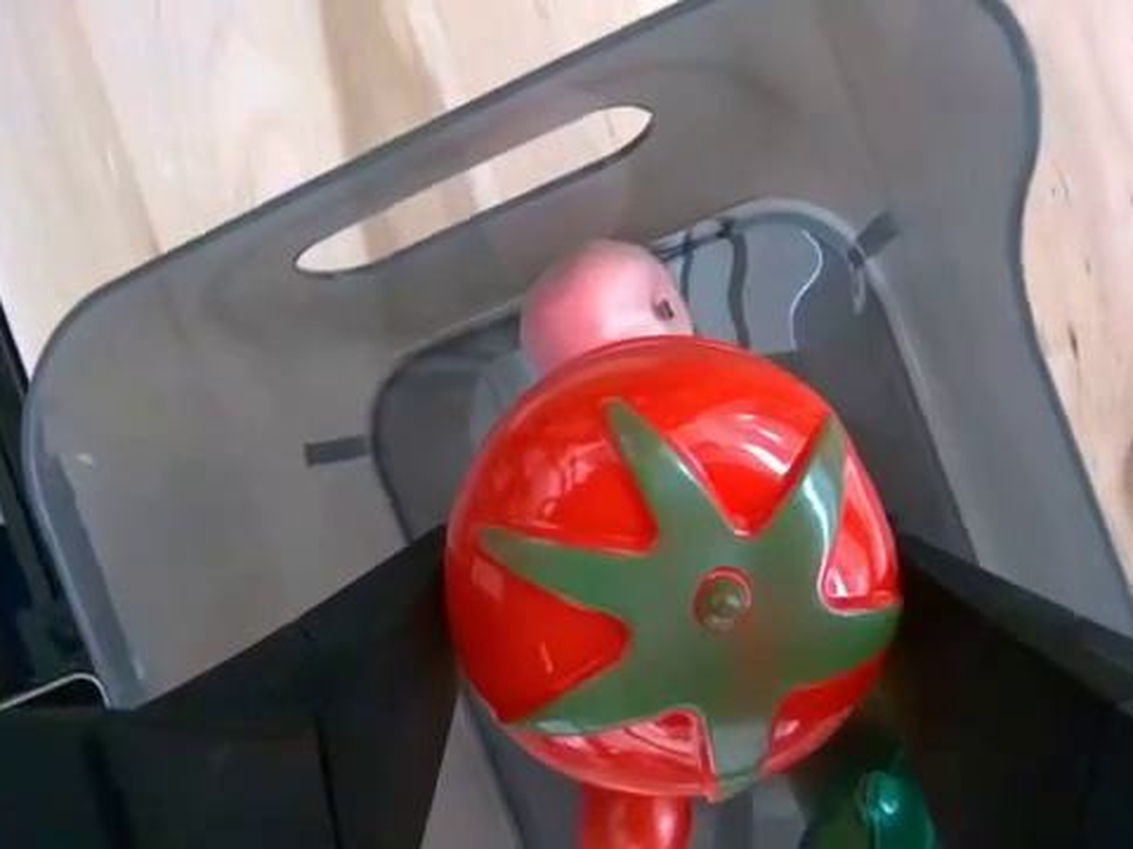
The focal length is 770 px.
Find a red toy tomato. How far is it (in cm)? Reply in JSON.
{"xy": [673, 569], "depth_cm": 7.7}
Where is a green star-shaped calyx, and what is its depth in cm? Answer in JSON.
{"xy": [742, 637], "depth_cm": 7.8}
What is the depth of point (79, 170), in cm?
19.7
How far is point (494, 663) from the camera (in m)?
0.08
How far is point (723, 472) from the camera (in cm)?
7.9
